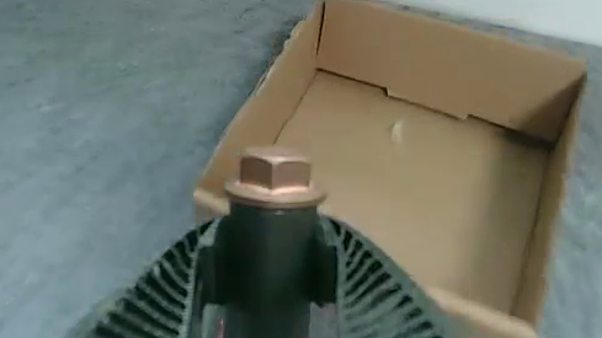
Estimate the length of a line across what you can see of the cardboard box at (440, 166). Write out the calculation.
Real size ≈ 16.5 cm
Endpoints: (266, 75), (553, 226)
Size in pixels = √((553 − 266)² + (226 − 75)²) = 324 px
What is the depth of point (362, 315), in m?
0.09
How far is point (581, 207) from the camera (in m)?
0.30
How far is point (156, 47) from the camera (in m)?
0.39
